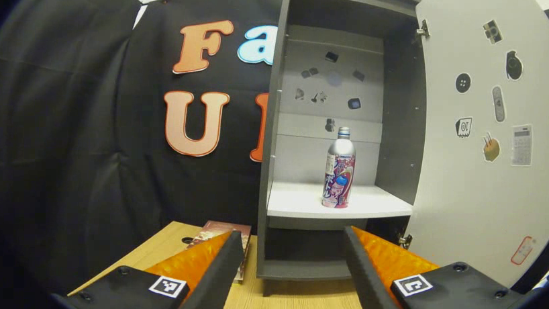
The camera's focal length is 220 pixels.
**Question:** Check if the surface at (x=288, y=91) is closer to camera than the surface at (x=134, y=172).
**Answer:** yes

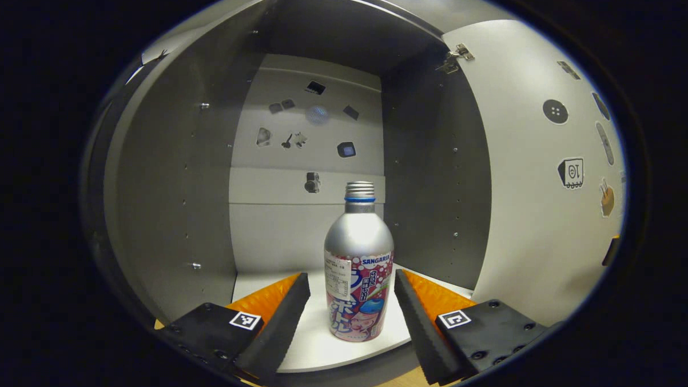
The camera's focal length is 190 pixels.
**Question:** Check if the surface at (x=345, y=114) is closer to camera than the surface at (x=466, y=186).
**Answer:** no

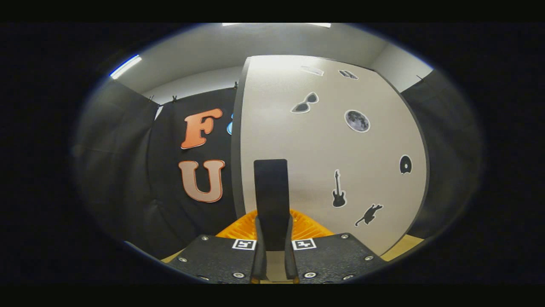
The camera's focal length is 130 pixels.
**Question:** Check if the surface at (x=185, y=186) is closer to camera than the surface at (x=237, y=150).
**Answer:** no

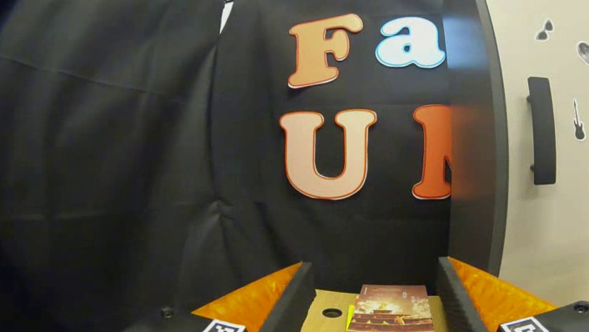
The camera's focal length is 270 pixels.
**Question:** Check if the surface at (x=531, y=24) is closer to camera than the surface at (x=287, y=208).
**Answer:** yes

